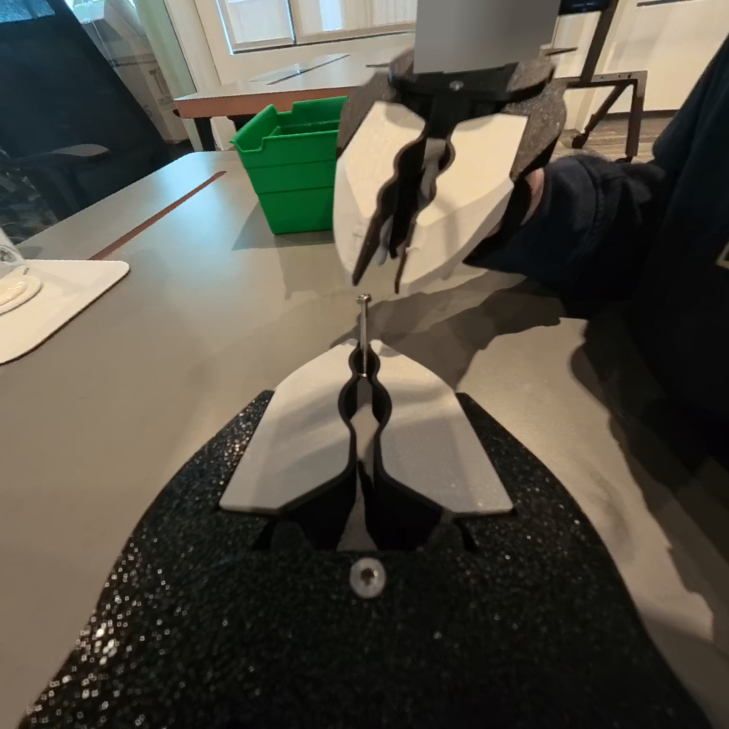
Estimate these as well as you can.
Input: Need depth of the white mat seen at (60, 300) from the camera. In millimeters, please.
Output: 320 mm
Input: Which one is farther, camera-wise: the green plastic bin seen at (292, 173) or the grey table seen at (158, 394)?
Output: the green plastic bin
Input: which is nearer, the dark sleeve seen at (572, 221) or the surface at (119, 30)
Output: the dark sleeve seen at (572, 221)
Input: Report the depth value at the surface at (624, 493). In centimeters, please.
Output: 15.5 cm
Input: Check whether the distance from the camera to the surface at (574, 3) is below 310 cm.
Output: yes
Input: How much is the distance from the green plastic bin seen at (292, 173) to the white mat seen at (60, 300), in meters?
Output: 0.278 m
